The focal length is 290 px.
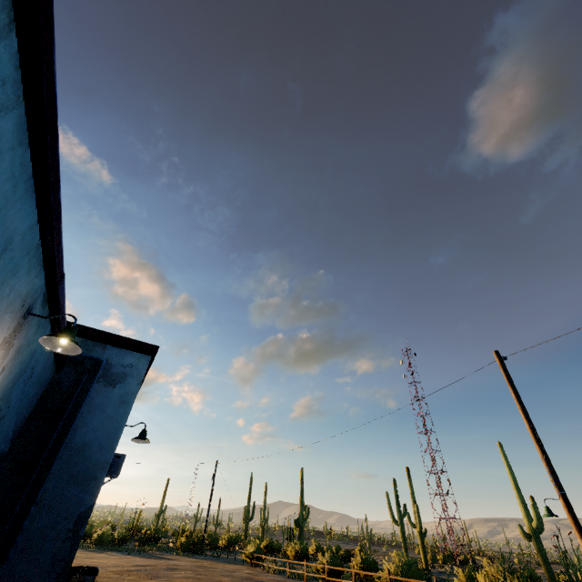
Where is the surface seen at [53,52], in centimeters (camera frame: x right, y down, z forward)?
(-173, -174, 212)

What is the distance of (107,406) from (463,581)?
89.3ft

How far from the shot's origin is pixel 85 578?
6.41 m

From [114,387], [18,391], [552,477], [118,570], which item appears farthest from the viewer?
[118,570]

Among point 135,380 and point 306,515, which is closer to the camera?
point 135,380

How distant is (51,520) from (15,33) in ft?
21.3

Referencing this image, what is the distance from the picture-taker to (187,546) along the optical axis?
30.0 m

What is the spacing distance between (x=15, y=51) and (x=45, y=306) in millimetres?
3229

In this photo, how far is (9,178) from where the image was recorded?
2332mm

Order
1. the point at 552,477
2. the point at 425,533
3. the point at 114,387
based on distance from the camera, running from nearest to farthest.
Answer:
the point at 114,387, the point at 552,477, the point at 425,533

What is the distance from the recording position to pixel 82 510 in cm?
500

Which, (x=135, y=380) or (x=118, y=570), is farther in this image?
(x=118, y=570)

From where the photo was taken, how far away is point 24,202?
2641mm

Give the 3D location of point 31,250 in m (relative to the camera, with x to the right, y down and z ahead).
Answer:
(-2.76, -0.43, 3.10)

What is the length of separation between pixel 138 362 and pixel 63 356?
4.80 feet

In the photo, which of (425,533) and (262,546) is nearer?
(425,533)

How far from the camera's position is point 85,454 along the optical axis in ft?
17.8

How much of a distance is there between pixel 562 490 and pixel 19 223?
42.9ft

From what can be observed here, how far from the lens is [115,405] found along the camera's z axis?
606cm

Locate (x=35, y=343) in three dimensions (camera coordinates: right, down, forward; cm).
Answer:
(-371, 76, 422)

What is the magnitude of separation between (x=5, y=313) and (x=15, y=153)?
177 cm

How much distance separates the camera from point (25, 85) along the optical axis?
6.82 ft

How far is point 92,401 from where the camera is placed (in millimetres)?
5902
